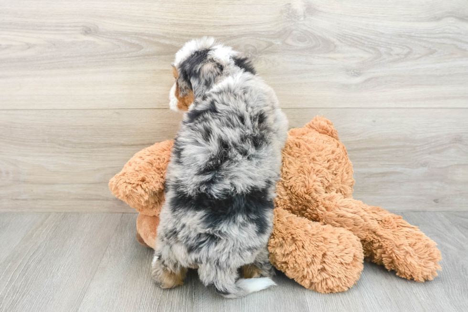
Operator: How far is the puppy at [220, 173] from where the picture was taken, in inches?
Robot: 18.5
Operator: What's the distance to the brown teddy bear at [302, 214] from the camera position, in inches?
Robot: 21.9
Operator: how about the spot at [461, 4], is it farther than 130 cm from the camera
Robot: No
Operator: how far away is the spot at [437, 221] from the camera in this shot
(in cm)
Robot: 70.1
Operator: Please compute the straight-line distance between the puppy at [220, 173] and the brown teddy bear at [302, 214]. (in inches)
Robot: 6.0
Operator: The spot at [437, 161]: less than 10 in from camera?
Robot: No
